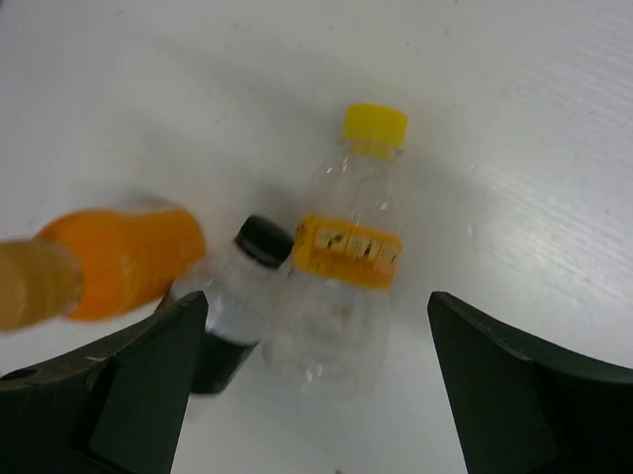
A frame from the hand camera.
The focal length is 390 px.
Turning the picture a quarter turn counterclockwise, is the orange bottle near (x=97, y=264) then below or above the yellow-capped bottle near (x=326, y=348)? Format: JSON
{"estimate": "below"}
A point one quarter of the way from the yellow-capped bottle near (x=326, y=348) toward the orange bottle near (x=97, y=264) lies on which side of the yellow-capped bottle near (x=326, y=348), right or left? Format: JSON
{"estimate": "left"}
